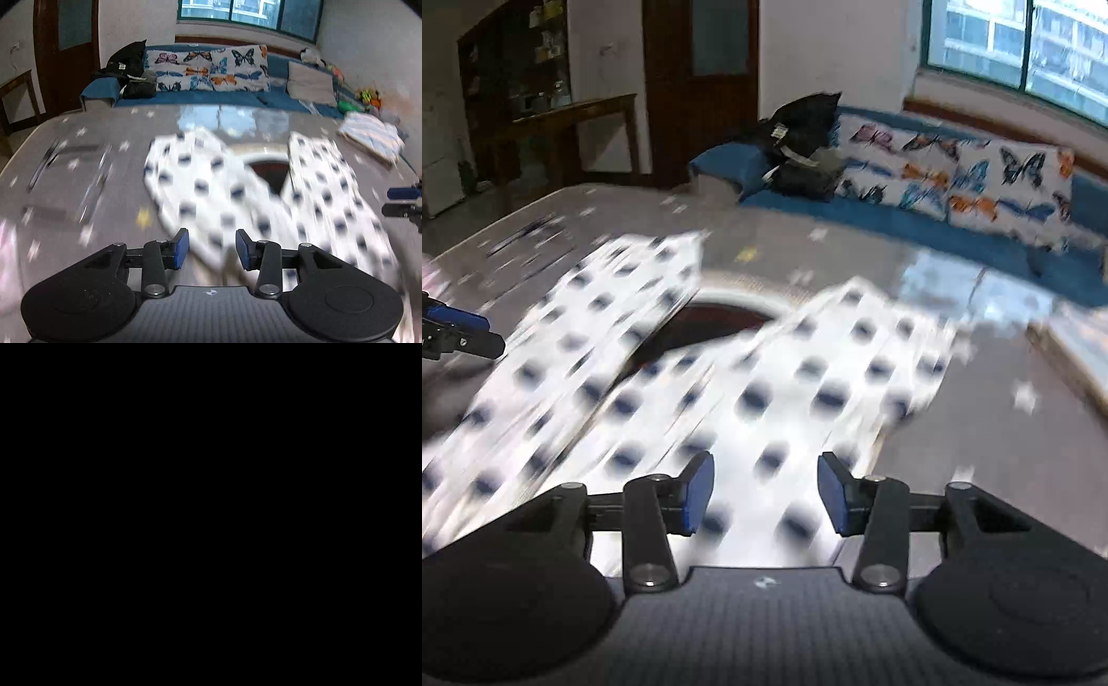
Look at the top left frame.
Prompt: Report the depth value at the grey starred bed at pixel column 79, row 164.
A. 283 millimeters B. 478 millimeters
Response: A

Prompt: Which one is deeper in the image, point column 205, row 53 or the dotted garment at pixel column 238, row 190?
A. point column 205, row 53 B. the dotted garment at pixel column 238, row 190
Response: A

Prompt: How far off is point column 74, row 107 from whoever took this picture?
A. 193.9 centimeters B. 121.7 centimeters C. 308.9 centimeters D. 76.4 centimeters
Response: A

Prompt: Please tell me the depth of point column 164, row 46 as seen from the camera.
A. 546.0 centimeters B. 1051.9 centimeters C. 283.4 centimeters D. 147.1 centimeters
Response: D

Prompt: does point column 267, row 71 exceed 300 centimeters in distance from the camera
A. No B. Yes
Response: A

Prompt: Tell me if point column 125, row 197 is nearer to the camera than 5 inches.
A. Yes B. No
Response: B

